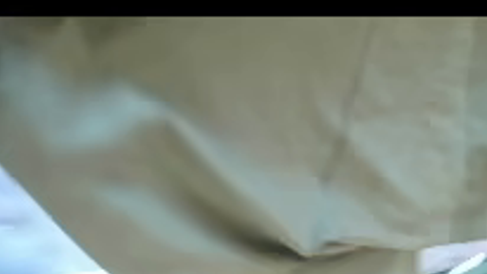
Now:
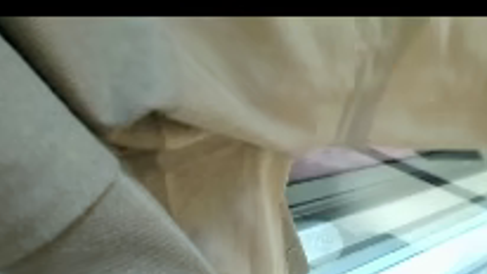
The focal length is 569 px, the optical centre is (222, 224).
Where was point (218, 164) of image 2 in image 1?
[374, 265]
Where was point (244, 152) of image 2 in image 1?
[389, 257]
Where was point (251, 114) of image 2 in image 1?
[389, 235]
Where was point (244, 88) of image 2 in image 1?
[382, 221]
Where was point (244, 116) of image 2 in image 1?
[384, 237]
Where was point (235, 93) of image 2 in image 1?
[377, 224]
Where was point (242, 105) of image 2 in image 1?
[382, 230]
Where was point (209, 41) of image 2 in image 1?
[357, 200]
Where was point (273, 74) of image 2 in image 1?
[400, 211]
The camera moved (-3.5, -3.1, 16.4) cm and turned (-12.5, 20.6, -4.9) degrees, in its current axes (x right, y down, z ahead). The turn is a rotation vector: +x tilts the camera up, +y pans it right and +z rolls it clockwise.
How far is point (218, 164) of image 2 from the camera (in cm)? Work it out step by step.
In image 1: (374, 265)
Lens distortion: small
Without the rotation = (374, 265) rotated by (12.5, -20.6, 4.9) degrees = (167, 143)
Disparity in x = 167 − 218 = -51 px
Pixels from centre = 167 − 222 = -55 px
Depth = (focal length × move right − pixels from centre × move ahead) ÷ disparity = (569 × (-3.5) − (-55) × 16.4) ÷ (-51) = (-1991.5 − (-902)) ÷ (-51) = -1089.5 ÷ (-51) = 21.4 cm
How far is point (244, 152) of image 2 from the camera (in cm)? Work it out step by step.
In image 1: (389, 257)
Lens distortion: small
Without the rotation = (389, 257) rotated by (12.5, -20.6, 4.9) degrees = (182, 137)
Disparity in x = 182 − 244 = -62 px
Pixels from centre = 182 − 222 = -40 px
Depth = (focal length × move right − pixels from centre × move ahead) ÷ disparity = (569 × (-3.5) − (-40) × 16.4) ÷ (-62) = (-1991.5 − (-656)) ÷ (-62) = -1335.5 ÷ (-62) = 21.5 cm
